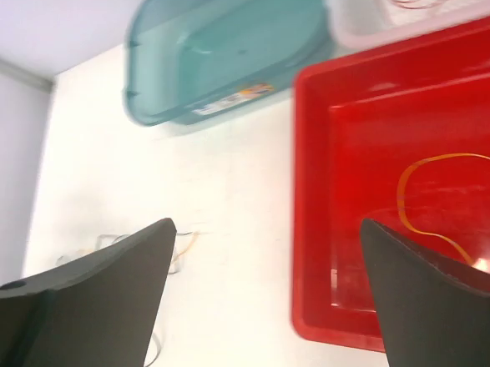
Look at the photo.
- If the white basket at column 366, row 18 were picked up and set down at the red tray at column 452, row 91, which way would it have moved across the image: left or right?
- right
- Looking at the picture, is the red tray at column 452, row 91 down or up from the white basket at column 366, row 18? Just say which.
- down
